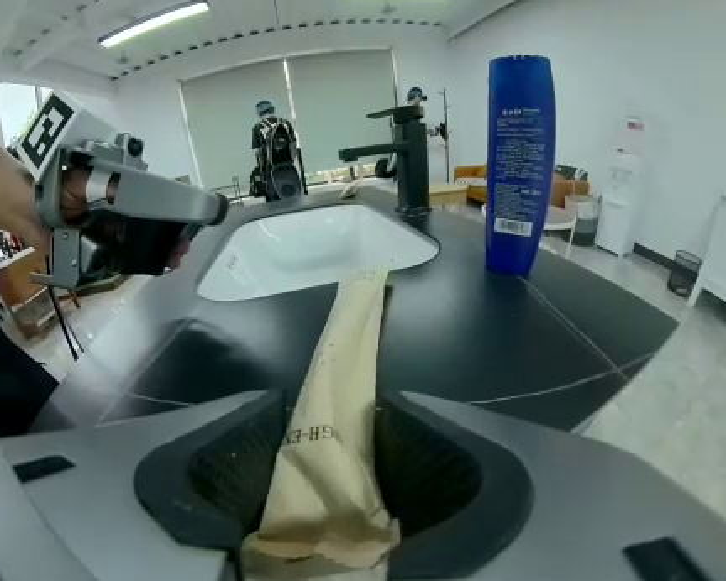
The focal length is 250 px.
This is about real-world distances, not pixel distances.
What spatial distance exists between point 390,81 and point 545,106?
4.56 m

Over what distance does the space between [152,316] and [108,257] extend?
7.4cm

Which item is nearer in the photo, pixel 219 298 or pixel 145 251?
pixel 145 251

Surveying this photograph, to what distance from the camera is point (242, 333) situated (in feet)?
0.59

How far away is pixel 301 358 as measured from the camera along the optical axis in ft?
0.51

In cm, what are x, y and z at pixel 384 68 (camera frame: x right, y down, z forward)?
(44.5, -352.9, 321.6)

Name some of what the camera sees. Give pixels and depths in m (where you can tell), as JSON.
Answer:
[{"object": "tan tube", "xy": [328, 417]}, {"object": "blue bottle", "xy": [518, 162], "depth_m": 0.175}]

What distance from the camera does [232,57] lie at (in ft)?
8.43

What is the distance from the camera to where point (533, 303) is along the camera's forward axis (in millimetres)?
190

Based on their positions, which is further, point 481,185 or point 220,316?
point 481,185

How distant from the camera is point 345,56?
118.77 inches

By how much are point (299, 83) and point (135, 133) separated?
9.390ft

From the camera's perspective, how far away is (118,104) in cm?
231.1

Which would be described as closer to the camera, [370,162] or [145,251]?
[145,251]

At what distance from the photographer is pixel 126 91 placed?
2.26 meters

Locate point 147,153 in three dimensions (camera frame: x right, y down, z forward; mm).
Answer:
(-3496, -2212, 2904)

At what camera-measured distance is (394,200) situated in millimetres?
562

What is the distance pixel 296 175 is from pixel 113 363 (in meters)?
3.04
